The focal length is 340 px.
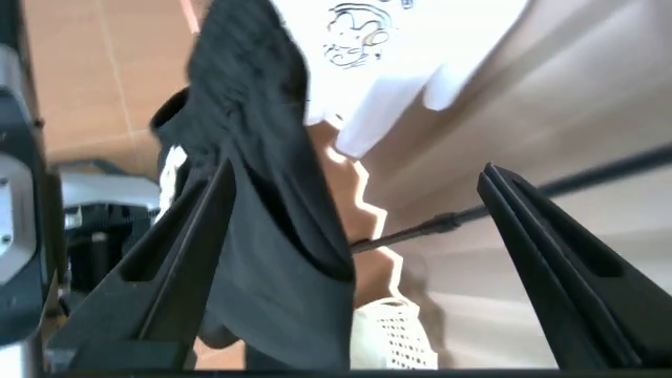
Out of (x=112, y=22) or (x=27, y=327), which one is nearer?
(x=27, y=327)

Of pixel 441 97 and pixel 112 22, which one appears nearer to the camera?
pixel 441 97

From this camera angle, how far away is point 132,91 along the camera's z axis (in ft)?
3.998

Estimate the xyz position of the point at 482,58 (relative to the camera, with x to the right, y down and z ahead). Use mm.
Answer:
(271, -241, 613)

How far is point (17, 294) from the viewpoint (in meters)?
0.347

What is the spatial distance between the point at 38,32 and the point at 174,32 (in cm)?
44.6

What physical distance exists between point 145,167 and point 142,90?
29.6 centimetres

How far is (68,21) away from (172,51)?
1.183 ft

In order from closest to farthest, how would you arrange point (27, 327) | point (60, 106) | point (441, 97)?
point (27, 327), point (441, 97), point (60, 106)

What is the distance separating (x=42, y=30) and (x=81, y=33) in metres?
0.115

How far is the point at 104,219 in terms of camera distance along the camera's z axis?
2.956ft

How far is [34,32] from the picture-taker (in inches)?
45.85

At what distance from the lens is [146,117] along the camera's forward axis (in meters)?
1.220

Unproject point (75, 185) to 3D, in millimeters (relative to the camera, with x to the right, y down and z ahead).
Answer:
(-691, -10, 879)

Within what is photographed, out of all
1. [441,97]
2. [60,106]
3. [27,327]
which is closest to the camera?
[27,327]

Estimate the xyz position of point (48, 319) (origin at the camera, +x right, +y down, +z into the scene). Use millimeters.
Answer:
(-300, 137, 345)

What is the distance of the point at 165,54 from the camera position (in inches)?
50.68

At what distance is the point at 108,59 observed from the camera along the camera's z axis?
1.217 metres

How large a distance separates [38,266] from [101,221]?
0.616 metres

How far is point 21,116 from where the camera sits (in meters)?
0.370

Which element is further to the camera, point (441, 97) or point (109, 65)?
point (109, 65)

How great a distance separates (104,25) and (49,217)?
1.192 meters

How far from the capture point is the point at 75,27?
3.953 ft
